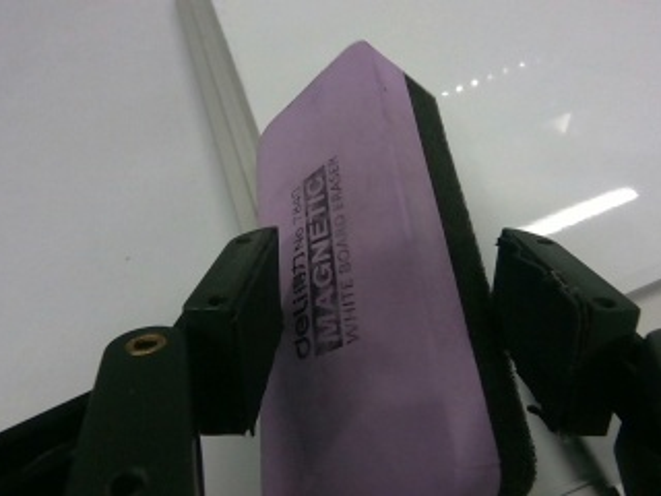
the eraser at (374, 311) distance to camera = 8.8 centimetres
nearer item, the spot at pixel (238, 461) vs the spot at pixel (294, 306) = the spot at pixel (294, 306)
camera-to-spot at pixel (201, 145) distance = 19.3 centimetres
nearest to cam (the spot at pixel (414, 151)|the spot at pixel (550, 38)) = the spot at pixel (414, 151)
